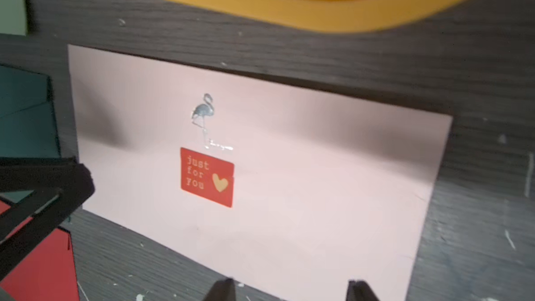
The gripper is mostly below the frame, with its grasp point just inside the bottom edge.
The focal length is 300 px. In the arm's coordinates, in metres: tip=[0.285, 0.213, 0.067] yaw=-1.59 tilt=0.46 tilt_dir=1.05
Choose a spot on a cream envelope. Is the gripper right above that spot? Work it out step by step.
Cream envelope: at (333, 159)
Going straight down, the gripper lands at: (347, 208)
Gap right in the image ~ -0.007 m
Gap up in the image ~ 0.023 m
Image right, in the arm's axes = (cos(yaw), sin(yaw)) = (cos(-1.59), sin(-1.59)) = (-0.019, -1.000)
Image up, in the arm's axes = (-sin(yaw), cos(yaw)) = (1.000, -0.019)
Move = gap right * image right + gap up * image up = -0.007 * (-0.019, -1.000) + 0.023 * (1.000, -0.019) = (0.023, 0.007) m
New position = tip + move = (0.285, 0.213) + (0.023, 0.007) = (0.308, 0.220) m
Length of the move = sqrt(0.023**2 + 0.007**2) = 0.024 m
Lined up (within 0.02 m)? 0.024 >= 0.02, so no
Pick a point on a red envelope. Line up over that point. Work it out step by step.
Red envelope: at (39, 284)
Going straight down, the gripper lands at: (347, 208)
Gap right in the image ~ -0.295 m
Gap up in the image ~ -0.141 m
Image right, in the arm's axes = (cos(yaw), sin(yaw)) = (cos(-1.59), sin(-1.59)) = (-0.019, -1.000)
Image up, in the arm's axes = (-sin(yaw), cos(yaw)) = (1.000, -0.019)
Move = gap right * image right + gap up * image up = -0.295 * (-0.019, -1.000) + (-0.141) * (1.000, -0.019) = (-0.135, 0.298) m
New position = tip + move = (0.285, 0.213) + (-0.135, 0.298) = (0.150, 0.511) m
Length of the move = sqrt((-0.135)**2 + 0.298**2) = 0.327 m
Lined up before the move (within 0.02 m)? 0.327 >= 0.02, so no
